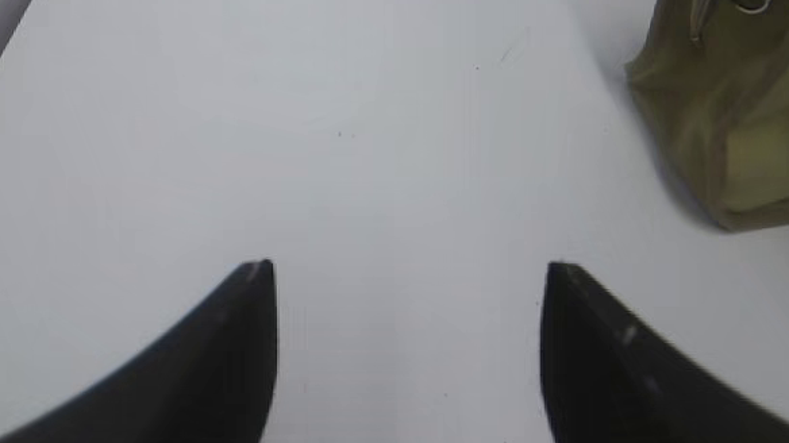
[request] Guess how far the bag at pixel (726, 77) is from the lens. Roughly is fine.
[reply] Around 405 millimeters.
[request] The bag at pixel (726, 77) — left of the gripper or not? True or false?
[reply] false
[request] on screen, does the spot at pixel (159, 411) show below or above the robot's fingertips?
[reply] Below.
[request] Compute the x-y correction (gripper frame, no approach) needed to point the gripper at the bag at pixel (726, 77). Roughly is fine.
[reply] Right 196 millimeters and down 38 millimeters.
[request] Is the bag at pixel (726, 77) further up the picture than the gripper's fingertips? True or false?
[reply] True.
